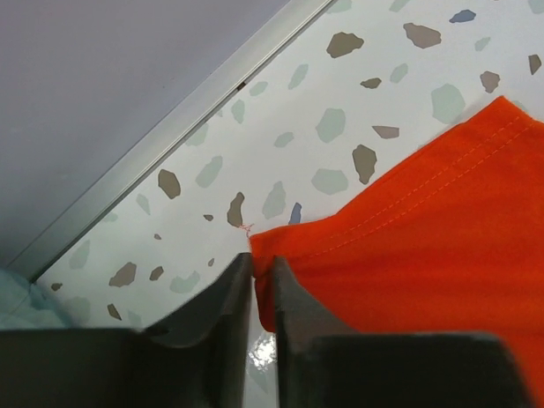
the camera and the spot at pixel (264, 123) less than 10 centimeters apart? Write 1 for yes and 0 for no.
0

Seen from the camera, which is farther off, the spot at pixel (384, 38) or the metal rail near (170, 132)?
The metal rail near (170, 132)

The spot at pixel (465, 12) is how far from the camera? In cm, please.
17.2 centimeters

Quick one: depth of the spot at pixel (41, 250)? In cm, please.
23.1 centimeters

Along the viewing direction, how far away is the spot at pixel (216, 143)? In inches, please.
8.0 inches

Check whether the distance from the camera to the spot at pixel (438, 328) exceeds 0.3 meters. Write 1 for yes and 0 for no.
0

